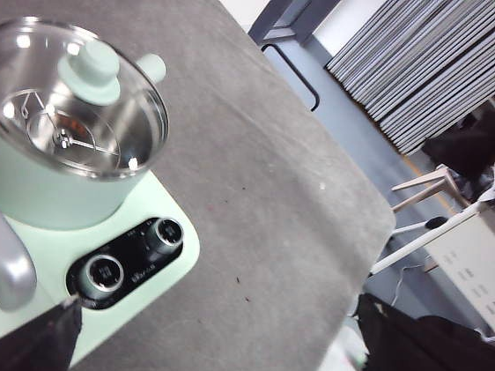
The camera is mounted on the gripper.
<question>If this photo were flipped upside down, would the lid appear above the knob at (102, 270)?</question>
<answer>No.</answer>
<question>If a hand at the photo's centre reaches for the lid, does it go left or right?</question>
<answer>Left.</answer>
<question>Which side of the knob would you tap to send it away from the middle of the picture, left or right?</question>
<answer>Right.</answer>
